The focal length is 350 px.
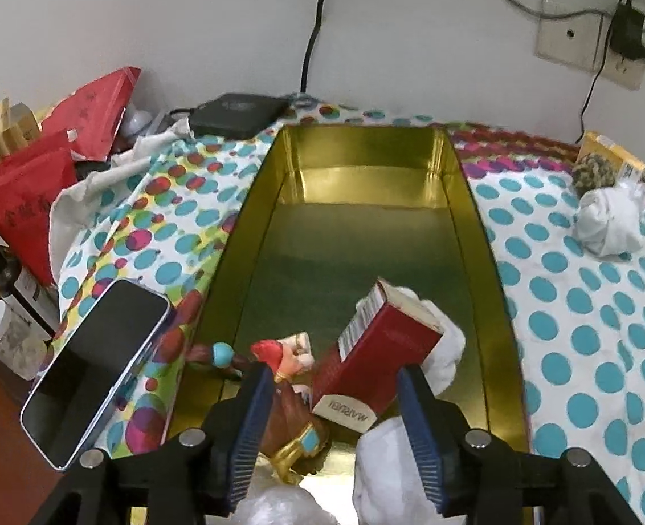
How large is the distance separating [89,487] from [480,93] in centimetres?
51.2

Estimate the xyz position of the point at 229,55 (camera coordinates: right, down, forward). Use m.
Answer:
(-0.139, -0.307, 0.440)

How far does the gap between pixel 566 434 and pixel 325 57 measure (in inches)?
19.18

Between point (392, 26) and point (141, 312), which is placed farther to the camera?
point (392, 26)

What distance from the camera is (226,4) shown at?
0.380 m

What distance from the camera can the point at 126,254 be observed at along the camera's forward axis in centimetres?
29.0

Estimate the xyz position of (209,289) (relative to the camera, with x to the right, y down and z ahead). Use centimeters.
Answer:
(-6.1, 1.4, 18.1)

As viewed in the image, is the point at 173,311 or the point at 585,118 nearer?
the point at 173,311

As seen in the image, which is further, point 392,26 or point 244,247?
point 392,26

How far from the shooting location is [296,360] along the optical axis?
156 mm

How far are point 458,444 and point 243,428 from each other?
5.4cm

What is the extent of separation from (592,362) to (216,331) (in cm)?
24.9

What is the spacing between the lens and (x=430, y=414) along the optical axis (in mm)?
87

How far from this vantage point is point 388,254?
0.262 m

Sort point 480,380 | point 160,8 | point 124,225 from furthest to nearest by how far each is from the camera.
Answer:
point 160,8 → point 124,225 → point 480,380

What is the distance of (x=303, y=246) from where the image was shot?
10.74 inches

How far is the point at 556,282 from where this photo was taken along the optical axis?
0.233 m

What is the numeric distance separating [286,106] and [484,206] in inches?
11.95

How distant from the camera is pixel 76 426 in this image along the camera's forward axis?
17.0cm

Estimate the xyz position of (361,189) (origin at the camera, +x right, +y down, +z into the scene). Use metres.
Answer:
(0.036, -0.067, 0.317)

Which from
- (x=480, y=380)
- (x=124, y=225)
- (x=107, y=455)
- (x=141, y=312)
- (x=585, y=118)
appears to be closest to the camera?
(x=107, y=455)

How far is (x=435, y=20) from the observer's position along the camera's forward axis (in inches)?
13.47

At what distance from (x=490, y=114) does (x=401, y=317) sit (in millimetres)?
416
